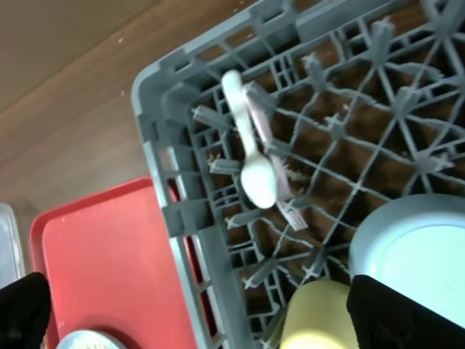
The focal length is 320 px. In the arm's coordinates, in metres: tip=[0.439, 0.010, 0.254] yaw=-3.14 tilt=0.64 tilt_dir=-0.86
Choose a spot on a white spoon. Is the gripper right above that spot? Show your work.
White spoon: at (253, 165)
Going straight down, the gripper lands at: (303, 220)
Offset right in the picture ≈ -0.044 m
Offset up in the picture ≈ 0.052 m
Picture right, in the arm's axes = (cos(yaw), sin(yaw)) = (cos(-3.14), sin(-3.14)) = (-1.000, -0.002)
Picture up, in the arm's axes = (-sin(yaw), cos(yaw)) = (0.002, -1.000)
Move = offset right × picture right + offset up × picture up = -0.044 × (-1.000, -0.002) + 0.052 × (0.002, -1.000) = (0.044, -0.052) m
New position = tip + move = (0.439, 0.010) + (0.044, -0.052) = (0.483, -0.042) m
Length of the move = √(0.044² + (-0.052)²) = 0.068 m
Lined up (within 0.02 m)? 0.068 ≥ 0.02, so no
